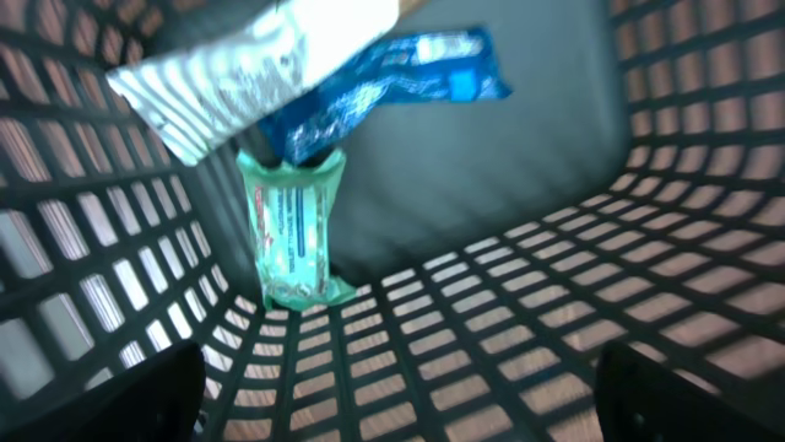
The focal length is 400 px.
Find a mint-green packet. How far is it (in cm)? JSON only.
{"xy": [290, 194], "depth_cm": 27.9}
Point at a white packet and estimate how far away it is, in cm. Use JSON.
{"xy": [202, 90], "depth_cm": 25.7}
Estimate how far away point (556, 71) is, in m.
0.335
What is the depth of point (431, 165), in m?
0.331
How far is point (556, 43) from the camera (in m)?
0.331
